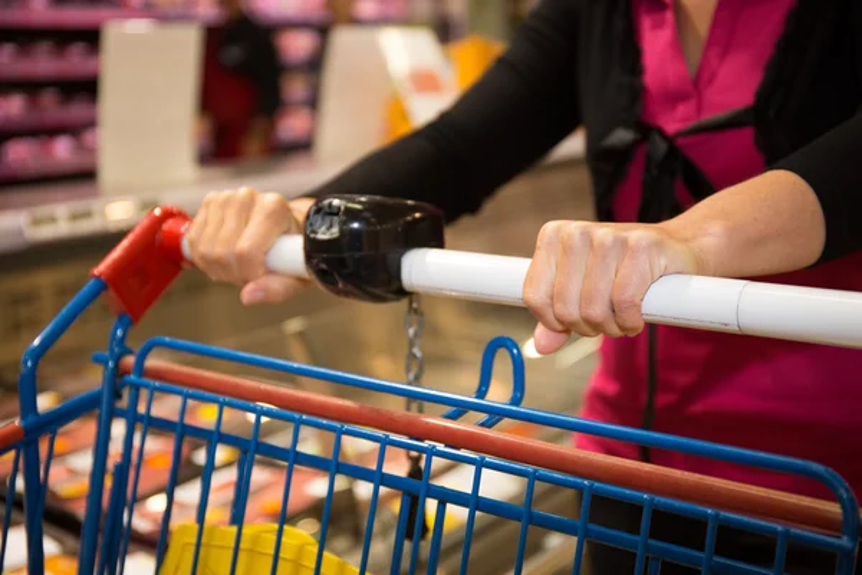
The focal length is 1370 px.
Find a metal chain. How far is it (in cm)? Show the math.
Position in the image: (414, 350)
Edges: (414, 295), (415, 410)
Apparent span = √((415 − 414)² + (410 − 295)²) = 115 px
True span ≈ 8.4 cm
Distance = focal length × true span ÷ apparent span = 1370 × 8.4 ÷ 115 = 100.1 cm
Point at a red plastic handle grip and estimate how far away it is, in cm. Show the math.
Position in the image: (144, 262)
Edges: (114, 311), (177, 209)
Apparent span = √((177 − 114)² + (311 − 209)²) = 120 px
True span ≈ 9.5 cm
Distance = focal length × true span ÷ apparent span = 1370 × 9.5 ÷ 120 = 108.5 cm
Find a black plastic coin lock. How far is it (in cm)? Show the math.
Position in the image: (367, 243)
Edges: (305, 259), (443, 223)
Apparent span = √((443 − 305)² + (259 − 223)²) = 143 px
True span ≈ 10.1 cm
Distance = focal length × true span ÷ apparent span = 1370 × 10.1 ÷ 143 = 96.8 cm
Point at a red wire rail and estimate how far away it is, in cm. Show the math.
Position in the image: (512, 449)
Edges: (121, 362), (839, 518)
Apparent span = √((839 − 121)² + (518 − 362)²) = 735 px
True span ≈ 45.4 cm
Distance = focal length × true span ÷ apparent span = 1370 × 45.4 ÷ 735 = 84.6 cm
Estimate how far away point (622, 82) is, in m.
1.140
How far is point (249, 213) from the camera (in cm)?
106.0
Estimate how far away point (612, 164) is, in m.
1.153
